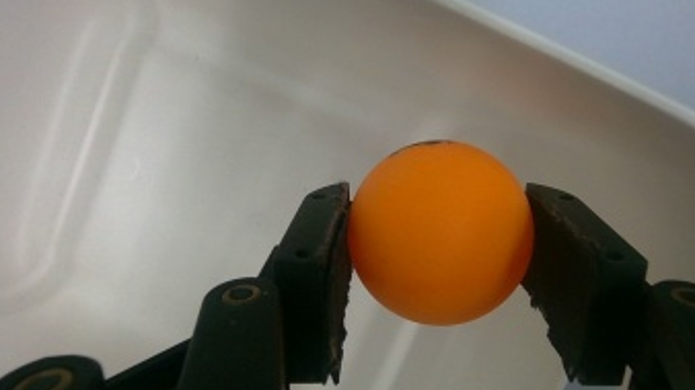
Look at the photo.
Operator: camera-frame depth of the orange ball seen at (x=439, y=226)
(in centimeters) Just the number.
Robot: 8
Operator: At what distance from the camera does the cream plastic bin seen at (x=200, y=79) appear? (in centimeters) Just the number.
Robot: 22
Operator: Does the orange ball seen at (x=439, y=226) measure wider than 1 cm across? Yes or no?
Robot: Yes
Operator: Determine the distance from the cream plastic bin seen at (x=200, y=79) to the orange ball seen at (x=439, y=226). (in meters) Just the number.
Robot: 0.19
